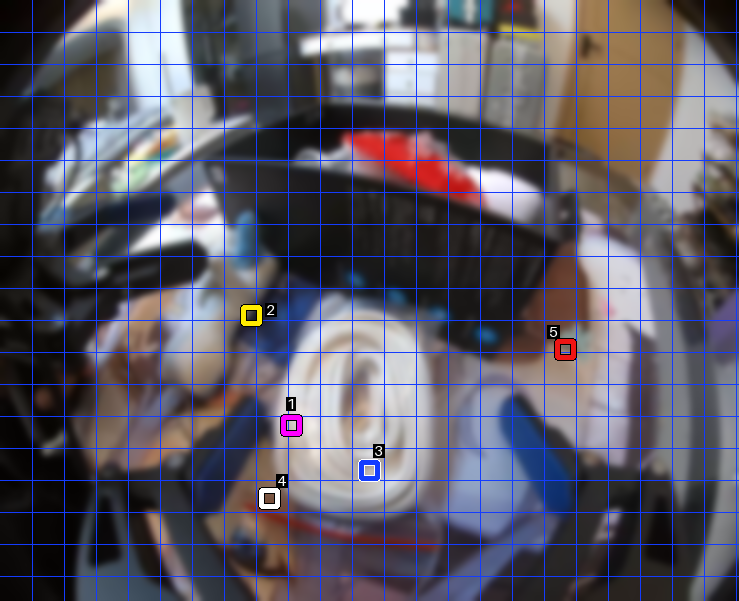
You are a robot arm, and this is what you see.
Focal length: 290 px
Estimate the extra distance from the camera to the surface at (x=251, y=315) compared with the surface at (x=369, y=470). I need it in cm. 4.7 centimetres
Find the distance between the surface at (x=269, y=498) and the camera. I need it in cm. 9.1 centimetres
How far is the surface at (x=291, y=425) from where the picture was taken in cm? 9.2 centimetres
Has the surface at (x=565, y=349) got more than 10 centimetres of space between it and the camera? yes
